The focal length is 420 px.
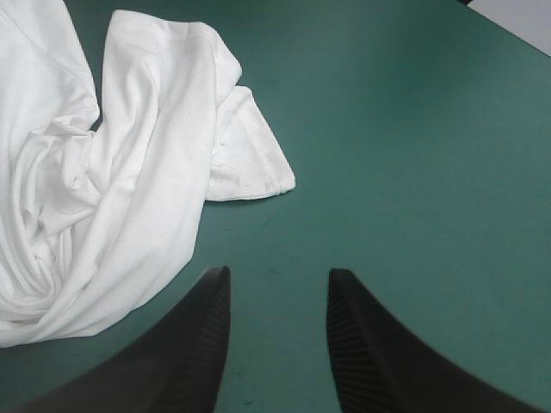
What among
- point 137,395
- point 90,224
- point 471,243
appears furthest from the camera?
point 471,243

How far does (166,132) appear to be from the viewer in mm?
364

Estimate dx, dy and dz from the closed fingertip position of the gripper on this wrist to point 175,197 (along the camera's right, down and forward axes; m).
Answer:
(-0.084, -0.023, 0.232)

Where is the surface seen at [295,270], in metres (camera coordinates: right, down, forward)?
(0.019, 0.076, 0.385)

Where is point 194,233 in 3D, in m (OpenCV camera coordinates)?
(-0.069, 0.040, 0.363)

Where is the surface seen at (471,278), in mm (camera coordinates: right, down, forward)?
(194, 90, 423)

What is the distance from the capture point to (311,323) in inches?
14.68

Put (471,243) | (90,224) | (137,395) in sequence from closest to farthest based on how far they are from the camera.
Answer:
(137,395) → (90,224) → (471,243)

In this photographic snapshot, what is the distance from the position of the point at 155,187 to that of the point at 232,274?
3.93 inches

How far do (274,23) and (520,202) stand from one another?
33.4 cm

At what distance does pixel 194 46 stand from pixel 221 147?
0.337 feet

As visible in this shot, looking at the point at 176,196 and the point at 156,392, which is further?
the point at 176,196

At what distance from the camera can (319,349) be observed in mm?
367

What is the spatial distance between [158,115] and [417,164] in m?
0.269

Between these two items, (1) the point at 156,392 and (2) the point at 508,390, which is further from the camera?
(2) the point at 508,390

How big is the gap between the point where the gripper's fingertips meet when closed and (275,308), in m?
0.258

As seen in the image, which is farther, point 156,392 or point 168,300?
point 168,300

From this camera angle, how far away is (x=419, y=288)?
40.7 cm

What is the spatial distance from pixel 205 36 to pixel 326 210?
0.205 metres

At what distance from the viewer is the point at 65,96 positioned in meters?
0.371

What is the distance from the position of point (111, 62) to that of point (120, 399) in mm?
383

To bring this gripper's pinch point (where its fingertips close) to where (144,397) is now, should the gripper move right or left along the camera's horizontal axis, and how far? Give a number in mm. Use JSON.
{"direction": "left", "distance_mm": 20}

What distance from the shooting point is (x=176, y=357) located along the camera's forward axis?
0.246ft

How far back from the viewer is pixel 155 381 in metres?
0.067

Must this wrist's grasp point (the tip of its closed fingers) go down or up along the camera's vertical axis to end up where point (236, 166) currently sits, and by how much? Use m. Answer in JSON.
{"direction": "up", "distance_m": 0.051}

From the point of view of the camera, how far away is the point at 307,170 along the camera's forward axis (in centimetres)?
42.2

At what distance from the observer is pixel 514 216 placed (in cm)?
46.0
